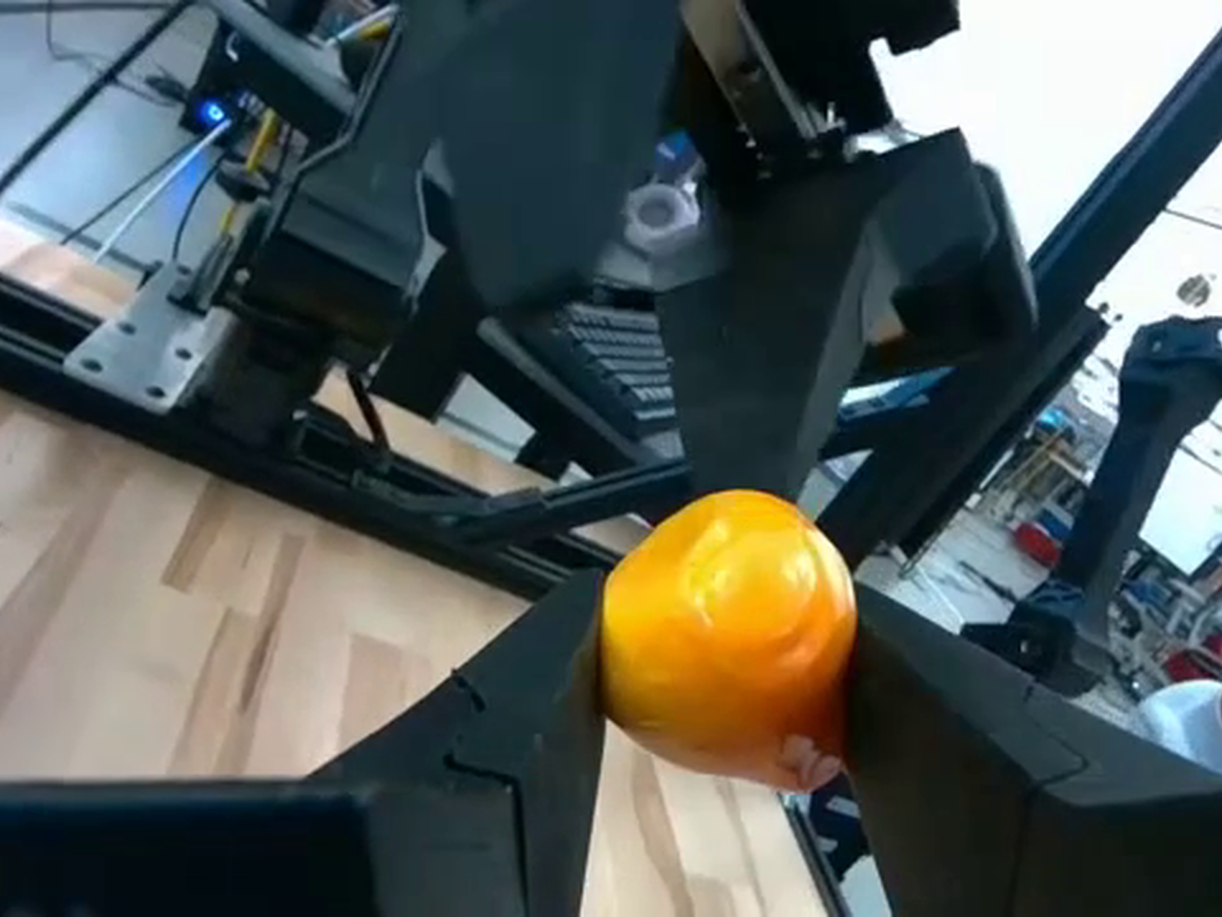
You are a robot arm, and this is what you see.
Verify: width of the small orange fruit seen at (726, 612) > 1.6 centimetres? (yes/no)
Yes.
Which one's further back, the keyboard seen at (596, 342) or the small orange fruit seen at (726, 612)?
The keyboard.
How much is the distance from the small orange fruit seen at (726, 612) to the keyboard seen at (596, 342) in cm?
65.6 centimetres.
